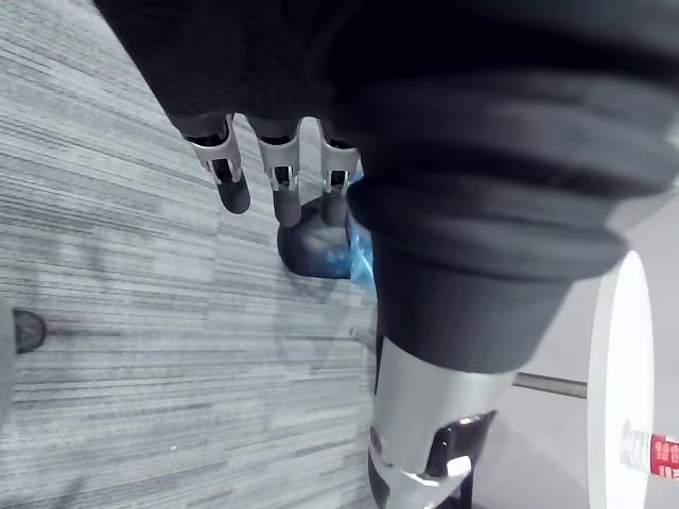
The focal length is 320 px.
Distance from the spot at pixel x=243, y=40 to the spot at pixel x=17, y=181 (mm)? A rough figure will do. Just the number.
604
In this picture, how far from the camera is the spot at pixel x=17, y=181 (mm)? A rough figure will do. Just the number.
456
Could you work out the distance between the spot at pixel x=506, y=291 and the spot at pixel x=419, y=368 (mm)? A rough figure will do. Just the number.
28
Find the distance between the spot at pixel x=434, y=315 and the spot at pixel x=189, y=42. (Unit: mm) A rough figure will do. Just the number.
75
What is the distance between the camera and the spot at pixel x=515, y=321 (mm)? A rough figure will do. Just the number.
68
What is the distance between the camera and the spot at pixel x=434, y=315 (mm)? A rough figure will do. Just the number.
68
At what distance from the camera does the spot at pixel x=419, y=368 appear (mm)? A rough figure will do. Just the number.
78
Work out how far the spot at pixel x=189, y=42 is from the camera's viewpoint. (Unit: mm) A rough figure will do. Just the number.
65
